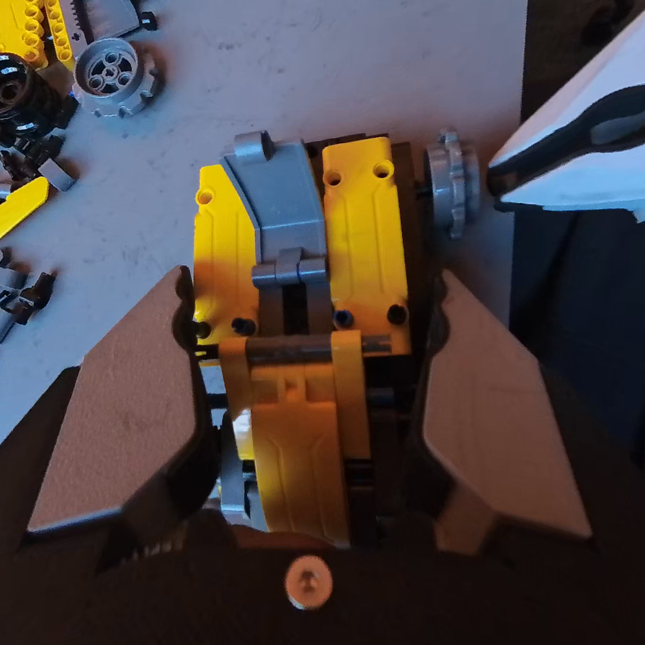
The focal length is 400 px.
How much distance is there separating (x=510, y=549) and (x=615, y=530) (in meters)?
0.02

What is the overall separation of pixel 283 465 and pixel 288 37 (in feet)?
0.61

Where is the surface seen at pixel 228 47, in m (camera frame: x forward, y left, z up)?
(0.182, 0.045, 0.132)

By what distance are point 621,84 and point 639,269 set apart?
15.8cm

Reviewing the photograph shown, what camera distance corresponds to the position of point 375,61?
175 mm

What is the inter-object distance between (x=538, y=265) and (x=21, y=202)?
29.1 centimetres

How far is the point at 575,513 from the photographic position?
0.209ft

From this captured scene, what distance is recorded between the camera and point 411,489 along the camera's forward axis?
0.08 meters

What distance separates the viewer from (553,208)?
0.14 meters

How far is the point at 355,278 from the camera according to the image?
0.412 feet

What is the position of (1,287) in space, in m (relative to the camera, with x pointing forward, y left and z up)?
(0.174, 0.145, 0.016)

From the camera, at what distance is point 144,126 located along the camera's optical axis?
18.0 cm

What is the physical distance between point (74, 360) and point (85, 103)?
0.378 feet

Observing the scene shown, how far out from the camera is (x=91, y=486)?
0.07 m

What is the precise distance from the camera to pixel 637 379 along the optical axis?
0.770 ft

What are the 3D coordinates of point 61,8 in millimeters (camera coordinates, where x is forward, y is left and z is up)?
(182, 127, 153)

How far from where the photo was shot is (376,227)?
0.13 metres

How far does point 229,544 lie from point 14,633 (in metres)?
0.03
